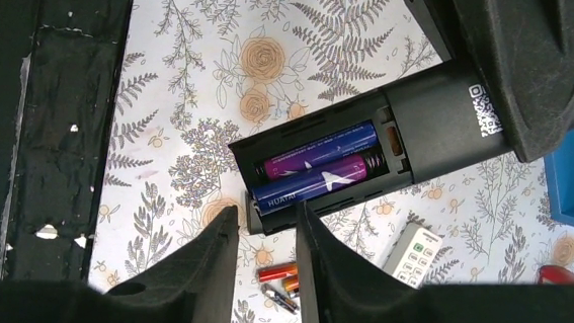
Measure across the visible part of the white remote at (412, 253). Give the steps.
Physical span ≈ 3.9 cm
Opposite edges: (396, 245), (431, 264)
Apparent span = √((431 − 396)² + (264 − 245)²) = 40 px
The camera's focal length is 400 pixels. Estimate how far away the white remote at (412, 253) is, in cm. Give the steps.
Distance = focal length × physical span / apparent span = 400 × 3.9 / 40 = 39.0 cm
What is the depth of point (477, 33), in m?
0.125
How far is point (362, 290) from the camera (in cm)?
7.3
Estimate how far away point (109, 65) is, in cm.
32.4
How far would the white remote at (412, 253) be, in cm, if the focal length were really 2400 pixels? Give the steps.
Distance = focal length × physical span / apparent span = 2400 × 3.9 / 40 = 234.0 cm
